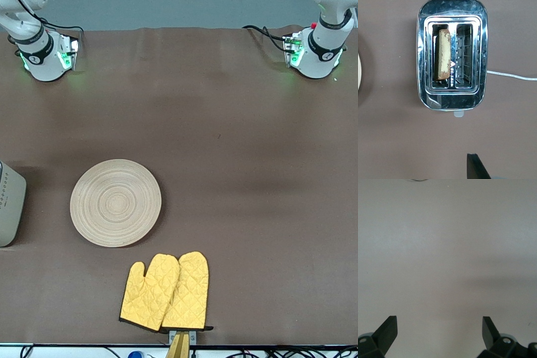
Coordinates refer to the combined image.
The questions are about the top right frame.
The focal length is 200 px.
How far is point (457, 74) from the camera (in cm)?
53.9
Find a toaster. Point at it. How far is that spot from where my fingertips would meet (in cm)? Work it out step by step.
Where the fingertips would meet: pixel (408, 158), depth ≈ 16.4 cm
Toaster: pixel (452, 53), depth ≈ 43.4 cm
Ahead = object depth - fingertip depth = 43.4 - 16.4 = 27.0 cm
Right of the fingertips ≈ 7.8 cm
Down from the fingertips ≈ -12.8 cm
Distance = √(ahead² + right² + down²) = √(27.0² + 7.8² + (-12.8)²) = 30.9 cm
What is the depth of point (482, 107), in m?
0.637
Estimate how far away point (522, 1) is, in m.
0.580
